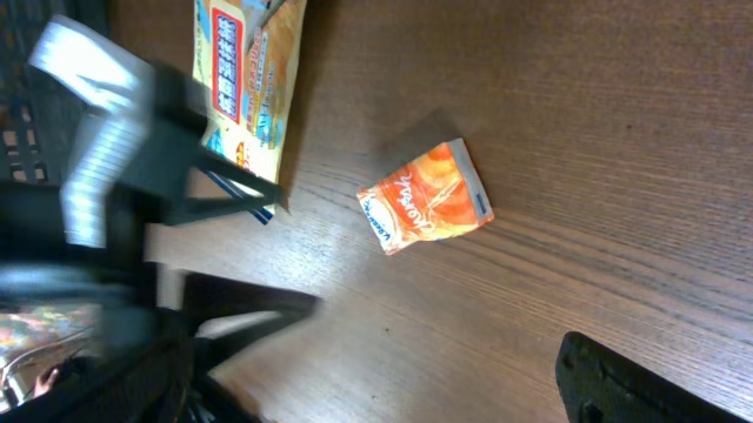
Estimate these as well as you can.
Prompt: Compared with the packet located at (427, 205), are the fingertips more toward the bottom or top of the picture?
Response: bottom

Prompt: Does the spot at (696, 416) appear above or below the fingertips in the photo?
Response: below

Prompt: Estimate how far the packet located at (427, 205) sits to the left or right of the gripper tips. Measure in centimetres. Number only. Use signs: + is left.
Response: -3.1

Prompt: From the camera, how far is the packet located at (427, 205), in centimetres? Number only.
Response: 22.3

